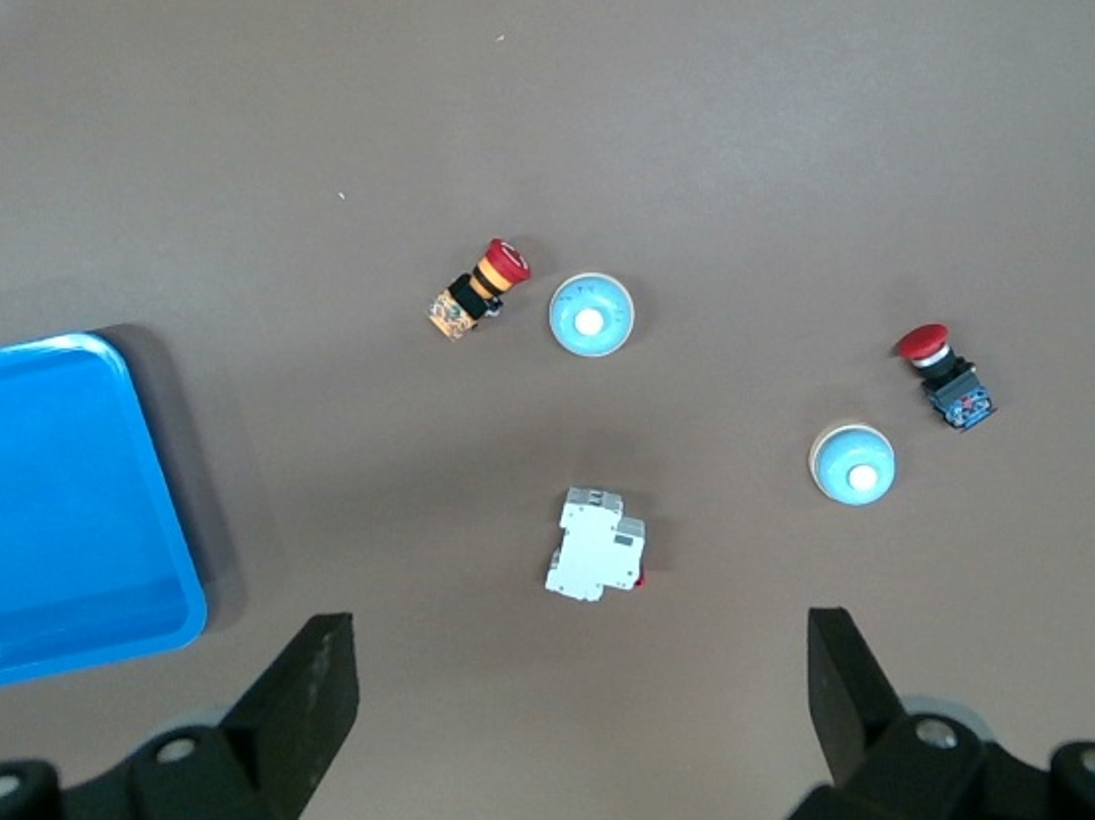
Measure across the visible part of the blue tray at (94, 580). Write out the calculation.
True size ≈ 26.4 cm
Edge pixels: (36, 343), (102, 663)
Size in pixels = √((102 - 36)² + (663 - 343)²) = 327 px
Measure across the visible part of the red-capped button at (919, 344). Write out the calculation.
True size ≈ 3.6 cm
Edge pixels: (902, 355), (947, 328)
Size in pixels = √((947 - 902)² + (355 - 328)²) = 52 px
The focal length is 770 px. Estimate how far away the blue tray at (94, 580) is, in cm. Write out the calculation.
Depth = focal length · true size / size in pixels = 770 · 26.4 / 327 = 62.2 cm
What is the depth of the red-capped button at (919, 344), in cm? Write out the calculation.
Depth = focal length · true size / size in pixels = 770 · 3.6 / 52 = 53.3 cm
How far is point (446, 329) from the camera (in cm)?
56.9
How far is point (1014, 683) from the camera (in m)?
0.64
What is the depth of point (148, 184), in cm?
58.1
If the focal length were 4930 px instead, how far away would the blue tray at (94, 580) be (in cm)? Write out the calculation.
Depth = focal length · true size / size in pixels = 4930 · 26.4 / 327 = 398.0 cm
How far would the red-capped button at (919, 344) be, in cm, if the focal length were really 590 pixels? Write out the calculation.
Depth = focal length · true size / size in pixels = 590 · 3.6 / 52 = 40.8 cm
